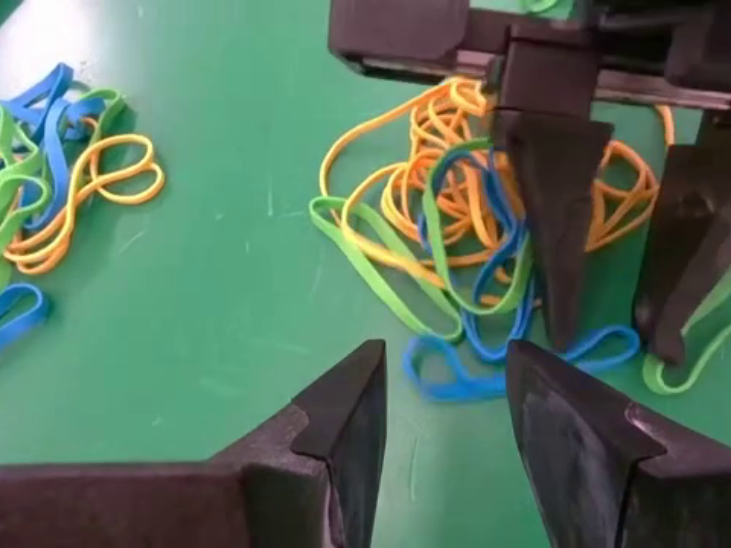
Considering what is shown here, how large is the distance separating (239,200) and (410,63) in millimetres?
116

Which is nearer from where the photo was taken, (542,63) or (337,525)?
(337,525)

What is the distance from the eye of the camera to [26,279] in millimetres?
223

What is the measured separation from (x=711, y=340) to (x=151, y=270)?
0.694ft

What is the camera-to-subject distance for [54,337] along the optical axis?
0.21 metres

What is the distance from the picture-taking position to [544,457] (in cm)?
8.2

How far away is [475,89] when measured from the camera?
20.5 centimetres

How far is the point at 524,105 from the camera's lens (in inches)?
5.15

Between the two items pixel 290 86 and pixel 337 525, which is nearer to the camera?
pixel 337 525

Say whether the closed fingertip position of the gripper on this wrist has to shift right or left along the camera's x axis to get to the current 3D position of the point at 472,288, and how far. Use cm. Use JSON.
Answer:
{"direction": "right", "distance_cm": 2.0}

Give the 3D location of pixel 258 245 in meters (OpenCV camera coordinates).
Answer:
(-0.044, -0.012, 0.207)

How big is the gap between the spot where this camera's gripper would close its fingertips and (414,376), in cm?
5.8

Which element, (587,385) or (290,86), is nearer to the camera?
(587,385)

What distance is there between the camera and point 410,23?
0.12 m

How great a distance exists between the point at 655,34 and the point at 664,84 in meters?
0.02

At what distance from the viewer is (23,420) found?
190 mm

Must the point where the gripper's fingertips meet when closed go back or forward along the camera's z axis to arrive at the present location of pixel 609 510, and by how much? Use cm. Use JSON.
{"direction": "back", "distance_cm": 4.7}

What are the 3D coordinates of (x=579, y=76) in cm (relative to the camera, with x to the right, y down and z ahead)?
(5.7, -5.3, 12.8)

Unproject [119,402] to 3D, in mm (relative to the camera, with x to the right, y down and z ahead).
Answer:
(-89, 47, 185)

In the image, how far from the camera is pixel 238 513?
3.6 centimetres

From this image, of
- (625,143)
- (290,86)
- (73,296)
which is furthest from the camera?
(290,86)

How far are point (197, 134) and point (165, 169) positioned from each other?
0.02 meters

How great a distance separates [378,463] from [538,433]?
30 mm

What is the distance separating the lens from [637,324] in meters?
0.15

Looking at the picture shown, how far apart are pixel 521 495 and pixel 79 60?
32.4 cm

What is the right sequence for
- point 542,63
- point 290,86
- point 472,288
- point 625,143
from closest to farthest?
point 542,63 → point 472,288 → point 625,143 → point 290,86

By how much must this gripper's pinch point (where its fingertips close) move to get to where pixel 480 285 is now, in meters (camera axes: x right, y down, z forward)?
(0.022, -0.016, 0.062)
